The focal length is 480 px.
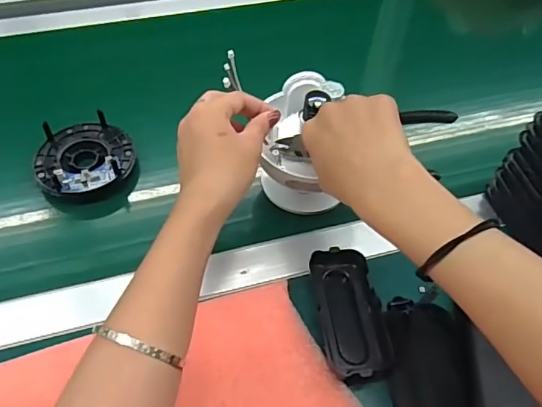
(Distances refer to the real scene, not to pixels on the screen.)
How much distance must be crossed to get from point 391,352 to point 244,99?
236 millimetres

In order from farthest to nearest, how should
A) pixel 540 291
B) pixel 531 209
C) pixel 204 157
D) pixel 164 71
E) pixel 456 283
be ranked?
1. pixel 164 71
2. pixel 531 209
3. pixel 204 157
4. pixel 456 283
5. pixel 540 291

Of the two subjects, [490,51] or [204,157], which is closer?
[204,157]

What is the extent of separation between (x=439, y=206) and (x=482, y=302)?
0.062 metres

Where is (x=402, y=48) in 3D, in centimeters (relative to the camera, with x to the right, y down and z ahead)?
(24.8, -29.3, 91.2)

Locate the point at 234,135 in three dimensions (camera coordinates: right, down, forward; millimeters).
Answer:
(-28, -52, 367)

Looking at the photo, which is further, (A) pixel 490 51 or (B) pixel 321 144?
(A) pixel 490 51

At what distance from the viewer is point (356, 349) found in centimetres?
40.6

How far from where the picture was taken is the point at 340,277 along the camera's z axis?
17.11 inches

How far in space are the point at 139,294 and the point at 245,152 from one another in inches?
5.29

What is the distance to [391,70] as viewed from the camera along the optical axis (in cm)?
94.8

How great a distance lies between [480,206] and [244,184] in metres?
0.295

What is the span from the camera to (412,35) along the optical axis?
900 mm

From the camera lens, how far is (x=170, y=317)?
28.2 centimetres

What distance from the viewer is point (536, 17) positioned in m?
0.870

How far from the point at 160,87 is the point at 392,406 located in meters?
1.233

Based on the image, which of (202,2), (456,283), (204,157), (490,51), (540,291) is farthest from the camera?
(202,2)

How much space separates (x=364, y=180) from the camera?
1.082 ft

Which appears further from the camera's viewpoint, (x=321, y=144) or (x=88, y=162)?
(x=88, y=162)

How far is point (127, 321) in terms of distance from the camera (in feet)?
0.892

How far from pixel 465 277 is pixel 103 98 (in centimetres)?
133.1

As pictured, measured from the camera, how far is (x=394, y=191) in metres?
0.315

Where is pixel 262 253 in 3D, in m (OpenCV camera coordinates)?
(-0.010, 0.057, 0.552)
